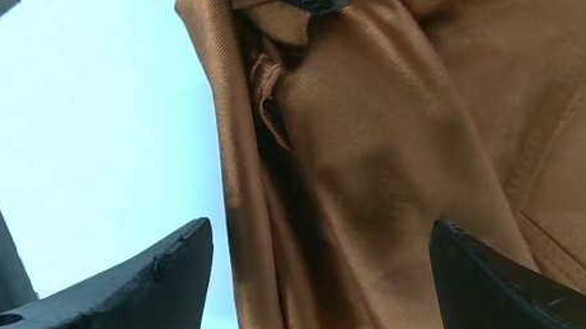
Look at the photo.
Q1. aim check on the cloth at column 514, row 84, tolerance 0.05 m
Yes or no?
A1. No

Q2. Tell me how much farther the gripper must advance to line up with the cloth at column 514, row 84. No need to be exact.
A2. 0.05 m

